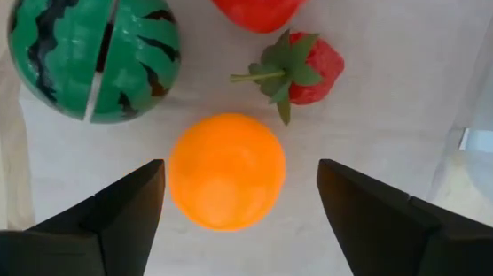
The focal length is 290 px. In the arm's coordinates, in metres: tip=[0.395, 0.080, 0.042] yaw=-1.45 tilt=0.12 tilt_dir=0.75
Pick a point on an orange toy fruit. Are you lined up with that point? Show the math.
Orange toy fruit: pixel (227, 159)
Going straight down, the gripper lands at: (246, 161)
Gap right in the picture ≈ -0.007 m
Gap up in the picture ≈ 0.000 m
Picture right, in the arm's axes = (cos(yaw), sin(yaw)) = (cos(-1.45), sin(-1.45)) = (0.121, -0.993)
Picture up, in the arm's axes = (-sin(yaw), cos(yaw)) = (0.993, 0.121)
Move = gap right * picture right + gap up * picture up = -0.007 * (0.121, -0.993) + 0.000 * (0.993, 0.121) = (-0.001, 0.007) m
Goal = tip + move = (0.395, 0.080) + (-0.001, 0.007) = (0.394, 0.087) m
Distance to move = sqrt((-0.001)^2 + 0.007^2) = 0.007 m
Lined up (within 0.02 m)? 0.007 < 0.02, so yes
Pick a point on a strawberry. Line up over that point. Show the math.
Strawberry: pixel (296, 72)
Going straight down, the gripper lands at: (246, 161)
Gap right in the picture ≈ 0.020 m
Gap up in the picture ≈ 0.035 m
Picture right, in the arm's axes = (cos(yaw), sin(yaw)) = (cos(-1.45), sin(-1.45)) = (0.121, -0.993)
Picture up, in the arm's axes = (-sin(yaw), cos(yaw)) = (0.993, 0.121)
Move = gap right * picture right + gap up * picture up = 0.020 * (0.121, -0.993) + 0.035 * (0.993, 0.121) = (0.037, -0.016) m
Goal = tip + move = (0.395, 0.080) + (0.037, -0.016) = (0.432, 0.064) m
Distance to move = sqrt(0.037^2 + (-0.016)^2) = 0.040 m
Lined up before the move (within 0.02 m)? 0.040 >= 0.02, so no
